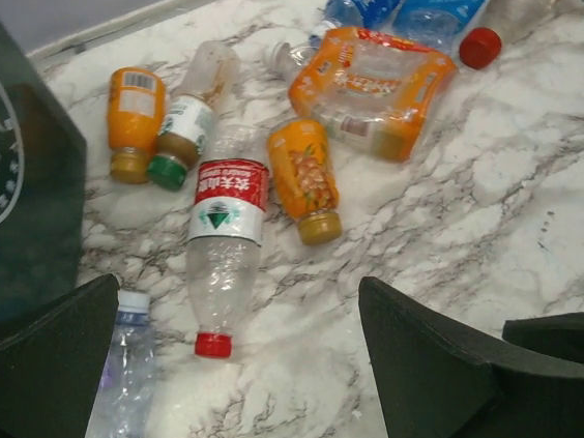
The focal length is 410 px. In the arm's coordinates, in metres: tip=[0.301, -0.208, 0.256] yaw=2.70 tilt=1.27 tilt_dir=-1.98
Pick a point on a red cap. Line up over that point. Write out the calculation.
Red cap: pixel (482, 46)
Going straight down, the gripper lands at: (277, 355)
Offset right in the image ~ 0.226 m
Offset up in the image ~ 0.308 m
Image right, in the arm's axes = (cos(yaw), sin(yaw)) = (cos(2.70), sin(2.70)) = (-0.904, 0.427)
Image up, in the arm's axes = (-sin(yaw), cos(yaw)) = (-0.427, -0.904)
Move = offset right * image right + offset up * image up = 0.226 * (-0.904, 0.427) + 0.308 * (-0.427, -0.904) = (-0.336, -0.182) m
Target = tip + move = (0.301, -0.208) + (-0.336, -0.182) = (-0.035, -0.390) m
Distance to move = sqrt((-0.336)**2 + (-0.182)**2) = 0.382 m
Lined up before moving (within 0.02 m)? 0.382 >= 0.02, so no
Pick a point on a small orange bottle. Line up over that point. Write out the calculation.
Small orange bottle: pixel (136, 106)
Going straight down, the gripper lands at: (277, 355)
Offset right in the image ~ -0.139 m
Offset up in the image ~ 0.247 m
Image right, in the arm's axes = (cos(yaw), sin(yaw)) = (cos(2.70), sin(2.70)) = (-0.904, 0.427)
Image up, in the arm's axes = (-sin(yaw), cos(yaw)) = (-0.427, -0.904)
Move = offset right * image right + offset up * image up = -0.139 * (-0.904, 0.427) + 0.247 * (-0.427, -0.904) = (0.020, -0.283) m
Target = tip + move = (0.301, -0.208) + (0.020, -0.283) = (0.321, -0.491) m
Distance to move = sqrt(0.020**2 + (-0.283)**2) = 0.284 m
Lined up before moving (within 0.02 m)? 0.284 >= 0.02, so no
